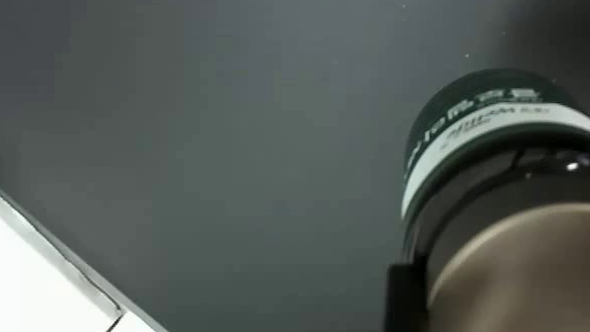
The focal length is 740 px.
The range from the camera to the surface at 226,9 is 37.6 cm.
Going straight from the surface at 75,315 to the bottle at 508,127 covers 35.8 cm.
For the bottle at 508,127 versus the surface at 75,315, the deeper object is the surface at 75,315.
The distance between the lens and the surface at 204,310 is 45.7 cm.
The surface at 455,112 lies at roughly 20.1 cm from the camera.
In the real scene, the surface at 142,85 and the surface at 226,9 are separated by 6.5 cm, point to point.
Measured point to point, the surface at 455,112 and the surface at 204,310 are 29.2 cm apart.
